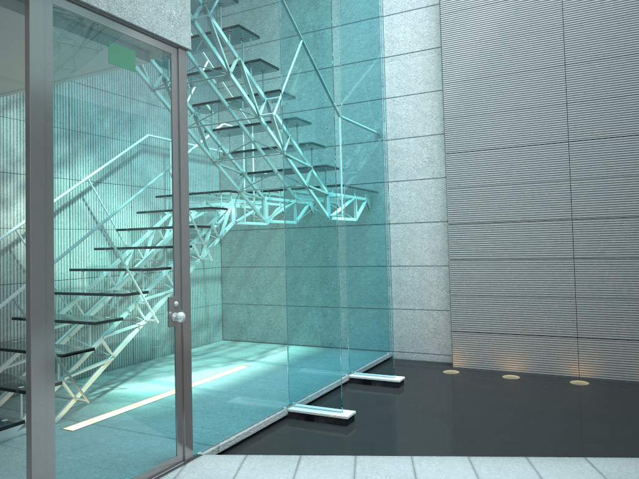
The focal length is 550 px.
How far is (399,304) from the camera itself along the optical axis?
522 cm

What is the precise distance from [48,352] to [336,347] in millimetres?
1782

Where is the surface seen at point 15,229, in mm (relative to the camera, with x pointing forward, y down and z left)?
(3935, 63, 2165)

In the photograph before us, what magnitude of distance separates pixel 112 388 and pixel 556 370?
11.5 ft

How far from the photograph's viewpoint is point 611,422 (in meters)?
3.27

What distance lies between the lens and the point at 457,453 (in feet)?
9.36

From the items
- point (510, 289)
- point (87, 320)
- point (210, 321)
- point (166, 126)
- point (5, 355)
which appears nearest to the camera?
point (87, 320)

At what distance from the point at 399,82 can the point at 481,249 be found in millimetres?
1781

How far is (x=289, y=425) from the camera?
3375 mm

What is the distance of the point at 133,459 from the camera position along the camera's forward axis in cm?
240

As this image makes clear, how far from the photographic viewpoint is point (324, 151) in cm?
350

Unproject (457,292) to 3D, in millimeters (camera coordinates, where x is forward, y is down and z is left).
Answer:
(4797, 629, -1199)

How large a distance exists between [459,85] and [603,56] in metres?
1.12

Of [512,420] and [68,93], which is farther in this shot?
[512,420]

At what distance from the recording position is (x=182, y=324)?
2.71m

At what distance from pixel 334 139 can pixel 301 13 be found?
2.87ft

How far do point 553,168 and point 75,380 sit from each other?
381cm

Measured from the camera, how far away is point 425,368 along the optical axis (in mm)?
4763

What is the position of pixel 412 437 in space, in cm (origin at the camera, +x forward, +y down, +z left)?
(311, 122, -52)

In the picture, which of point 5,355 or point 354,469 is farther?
point 5,355

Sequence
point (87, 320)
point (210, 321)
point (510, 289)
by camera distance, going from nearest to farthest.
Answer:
point (87, 320) < point (210, 321) < point (510, 289)

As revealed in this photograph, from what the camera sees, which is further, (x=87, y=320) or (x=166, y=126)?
(x=166, y=126)

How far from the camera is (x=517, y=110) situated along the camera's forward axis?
15.1 feet
